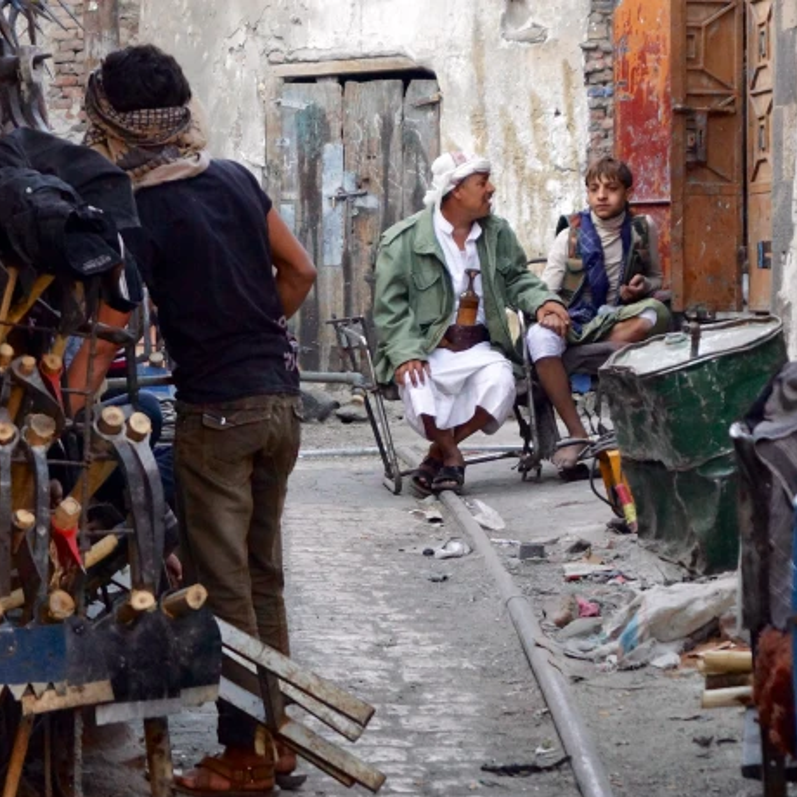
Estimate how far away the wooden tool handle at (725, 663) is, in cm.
446.9
